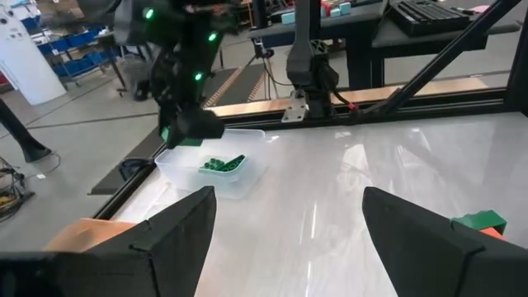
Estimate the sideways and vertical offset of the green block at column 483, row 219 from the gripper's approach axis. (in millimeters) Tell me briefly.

It's 222 mm right and 111 mm down.

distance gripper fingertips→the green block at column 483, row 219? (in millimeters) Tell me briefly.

Approximately 288 mm.

